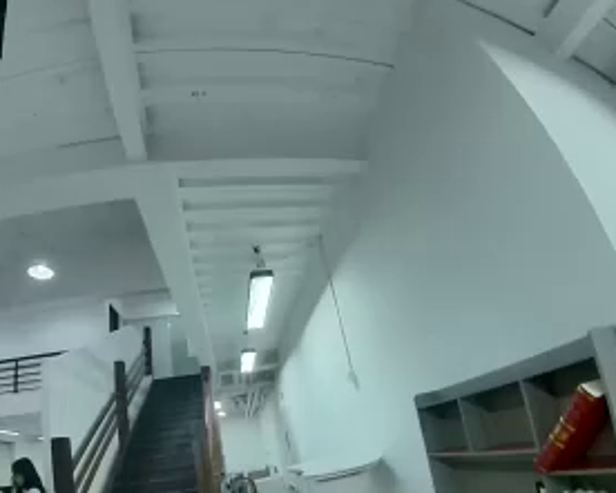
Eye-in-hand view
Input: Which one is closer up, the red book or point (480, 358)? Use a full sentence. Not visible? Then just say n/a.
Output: Between the red book and point (480, 358), the one closer to the camera is the red book.
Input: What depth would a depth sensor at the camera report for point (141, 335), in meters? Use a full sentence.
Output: In this image, the depth of point (141, 335) is roughly 6.31 metres.
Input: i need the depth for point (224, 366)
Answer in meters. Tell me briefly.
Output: Point (224, 366) sits 5.21 metres from the camera.
